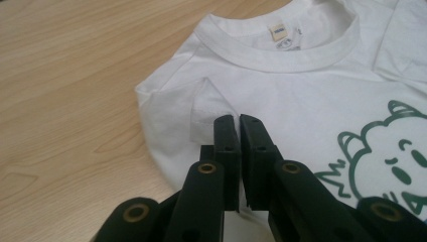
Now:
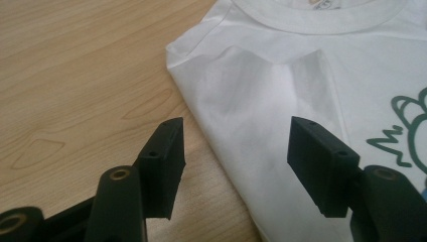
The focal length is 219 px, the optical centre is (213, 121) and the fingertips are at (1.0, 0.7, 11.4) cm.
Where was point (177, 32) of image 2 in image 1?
[151, 67]
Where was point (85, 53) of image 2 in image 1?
[61, 86]
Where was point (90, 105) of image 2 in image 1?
[64, 138]
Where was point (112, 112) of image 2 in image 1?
[85, 145]
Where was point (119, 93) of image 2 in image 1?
[93, 126]
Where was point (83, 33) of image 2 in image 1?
[60, 66]
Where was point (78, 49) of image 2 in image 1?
[54, 82]
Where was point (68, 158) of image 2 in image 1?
[41, 192]
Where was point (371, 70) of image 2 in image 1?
[322, 107]
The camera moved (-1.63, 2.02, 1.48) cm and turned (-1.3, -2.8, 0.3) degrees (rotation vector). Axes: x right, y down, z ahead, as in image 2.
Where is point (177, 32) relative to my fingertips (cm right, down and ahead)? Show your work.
Match in image 1: (151, 67)
Lens distortion: small
With the camera's turn undone = (151, 67) rotated by (1.3, 2.8, -0.3) degrees = (162, 63)
Parallax in y = 63 - 32 = 31 px
Pixels from centre = 63 - 121 = -58 px
Depth = (focal length · move down - pixels from centre · move ahead) / parallax = (219 · 2.02 - (-58) · 1.48) / 31 = (442.38 - (-85.84)) / 31 = 528.22 / 31 = 17.0 cm
Right of the camera = (x - centre x) · depth / focal length = (177 - 213) · 17.0 / 219 = -2.8 cm
Down from the camera = (y - centre y) · depth / focal length = (32 - 121) · 17.0 / 219 = -6.9 cm
Offset = (right, down, depth) - fingertips = (-2.8, -6.9, 17.0) - (1.0, 0.7, 11.4) = (-3.8, -7.6, 5.6) cm
Is that point where the fingertips would close? no
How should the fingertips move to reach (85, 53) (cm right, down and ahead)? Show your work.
Match in image 1: (61, 86)
Lens distortion: small
With the camera's turn undone = (61, 86) rotated by (1.3, 2.8, -0.3) degrees = (76, 83)
Parallax in y = 83 - 53 = 30 px
Pixels from centre = 83 - 121 = -38 px
Depth = (focal length · move down - pixels from centre · move ahead) / parallax = (219 · 2.02 - (-38) · 1.48) / 30 = (442.38 - (-56.24)) / 30 = 498.62 / 30 = 16.6 cm
Right of the camera ≈ -9.9 cm
Down from the camera ≈ -5.1 cm
Offset = (right, down, depth) - fingertips = (-9.9, -5.1, 16.6) - (1.0, 0.7, 11.4) = (-10.9, -5.8, 5.2) cm
Is that point where the fingertips would close? no
